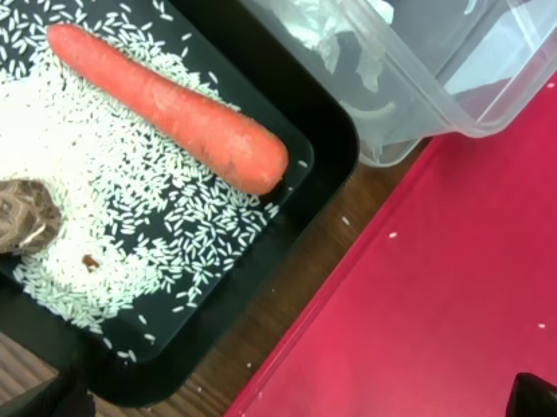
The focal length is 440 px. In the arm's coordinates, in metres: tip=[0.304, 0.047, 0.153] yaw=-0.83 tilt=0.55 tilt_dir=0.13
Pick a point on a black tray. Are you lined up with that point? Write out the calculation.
Black tray: at (265, 82)
Where the gripper would land: (203, 298)
Gap right in the image ≈ 0.033 m
Gap up in the image ≈ 0.123 m
Image right, in the arm's axes = (cos(yaw), sin(yaw)) = (cos(-0.83), sin(-0.83)) = (0.675, -0.738)
Image up, in the arm's axes = (-sin(yaw), cos(yaw)) = (0.738, 0.675)
Move = gap right * image right + gap up * image up = 0.033 * (0.675, -0.738) + 0.123 * (0.738, 0.675) = (0.113, 0.059) m
New position = tip + move = (0.304, 0.047) + (0.113, 0.059) = (0.417, 0.106) m
Length of the move = sqrt(0.113^2 + 0.059^2) = 0.127 m
Lined up (within 0.02 m)? 0.127 >= 0.02, so no
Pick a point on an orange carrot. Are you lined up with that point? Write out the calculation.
Orange carrot: at (223, 138)
Where the gripper would land: (203, 298)
Gap right in the image ≈ 0.005 m
Gap up in the image ≈ 0.084 m
Image right, in the arm's axes = (cos(yaw), sin(yaw)) = (cos(-0.83), sin(-0.83)) = (0.675, -0.738)
Image up, in the arm's axes = (-sin(yaw), cos(yaw)) = (0.738, 0.675)
Move = gap right * image right + gap up * image up = 0.005 * (0.675, -0.738) + 0.084 * (0.738, 0.675) = (0.065, 0.053) m
New position = tip + move = (0.304, 0.047) + (0.065, 0.053) = (0.369, 0.100) m
Length of the move = sqrt(0.065^2 + 0.053^2) = 0.084 m
Lined up (within 0.02 m)? 0.084 >= 0.02, so no
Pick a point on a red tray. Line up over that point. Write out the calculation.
Red tray: at (528, 266)
Where the gripper would land: (203, 298)
Gap right in the image ≈ 0.243 m
Gap up in the image ≈ 0.015 m
Image right, in the arm's axes = (cos(yaw), sin(yaw)) = (cos(-0.83), sin(-0.83)) = (0.675, -0.738)
Image up, in the arm's axes = (-sin(yaw), cos(yaw)) = (0.738, 0.675)
Move = gap right * image right + gap up * image up = 0.243 * (0.675, -0.738) + 0.015 * (0.738, 0.675) = (0.175, -0.169) m
New position = tip + move = (0.304, 0.047) + (0.175, -0.169) = (0.479, -0.122) m
Length of the move = sqrt(0.175^2 + (-0.169)^2) = 0.243 m
Lined up before the move (within 0.02 m)? 0.243 >= 0.02, so no
